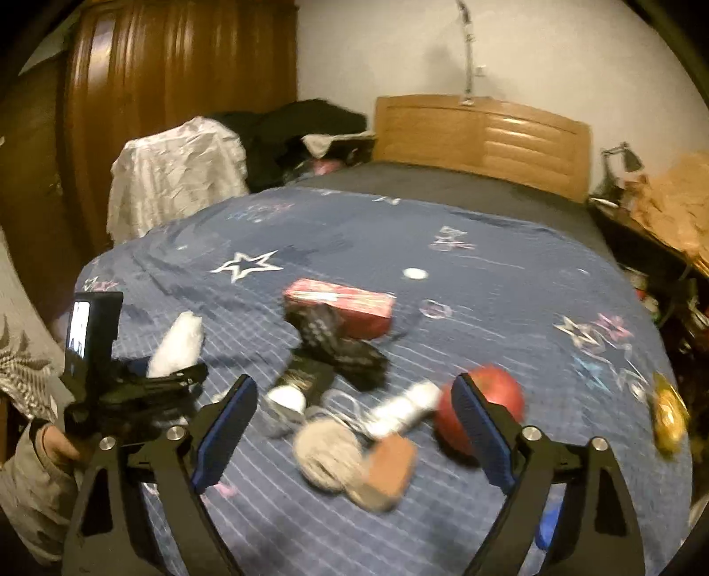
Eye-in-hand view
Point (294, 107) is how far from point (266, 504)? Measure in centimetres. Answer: I get 224.2 cm.
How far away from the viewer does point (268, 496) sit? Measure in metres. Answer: Its depth is about 0.157 m.
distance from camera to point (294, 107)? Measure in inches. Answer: 64.9 in.
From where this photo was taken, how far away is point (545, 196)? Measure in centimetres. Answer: Roughly 111.4 cm.
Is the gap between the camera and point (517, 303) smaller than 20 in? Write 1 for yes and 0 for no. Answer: 1
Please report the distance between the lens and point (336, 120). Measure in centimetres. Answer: The camera is 166.2 cm from point (336, 120).
